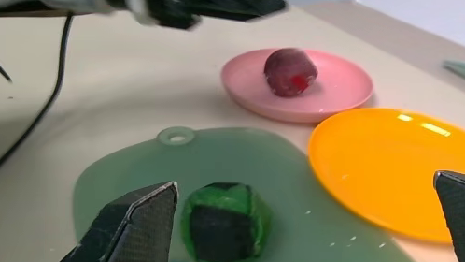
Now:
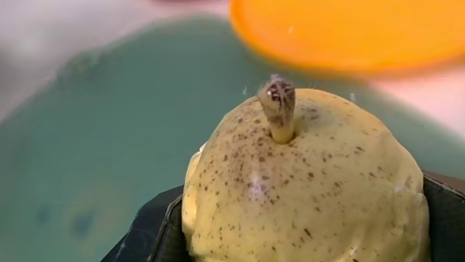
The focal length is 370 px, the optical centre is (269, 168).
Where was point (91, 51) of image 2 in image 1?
[187, 129]
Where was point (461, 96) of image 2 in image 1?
out of view
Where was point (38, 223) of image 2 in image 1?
hidden
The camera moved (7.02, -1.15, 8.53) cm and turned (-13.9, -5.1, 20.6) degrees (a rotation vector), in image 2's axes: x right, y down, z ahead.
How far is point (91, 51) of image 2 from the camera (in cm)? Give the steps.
In image 1: (187, 129)
Lens distortion: small
Corrected for the turn = (187, 129) rotated by (13.9, 5.1, -20.6) degrees = (192, 65)
Parallax in x = 192 - 91 = 101 px
Pixels from centre = 192 - 269 = -77 px
Depth = (focal length * move right - pixels from centre * move ahead) / parallax = (370 * 7.02 - (-77) * 8.53) / 101 = (2597.4 - (-656.81)) / 101 = 3254.21 / 101 = 32.2 cm
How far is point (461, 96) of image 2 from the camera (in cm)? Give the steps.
In image 1: out of view, so can't triangulate
Depth ≈ 18.3 cm
